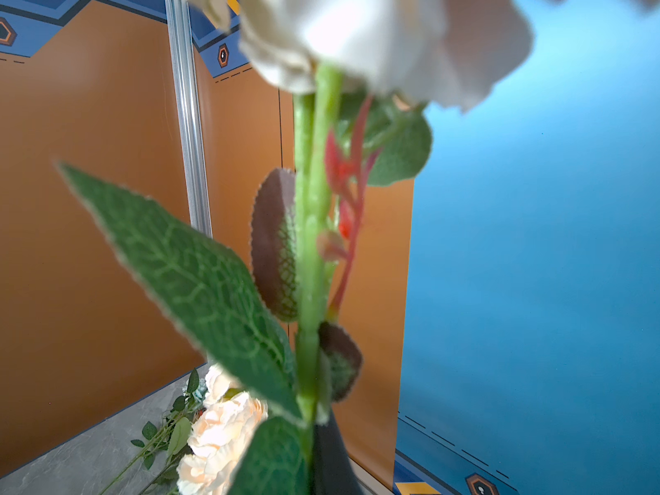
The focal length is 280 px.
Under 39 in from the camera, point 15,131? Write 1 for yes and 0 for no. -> 1
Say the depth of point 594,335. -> 13 in
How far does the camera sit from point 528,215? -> 13 in
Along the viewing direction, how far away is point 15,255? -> 20 in
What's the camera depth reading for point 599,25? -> 11 in
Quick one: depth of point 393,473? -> 22 in
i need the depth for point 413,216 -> 17 in
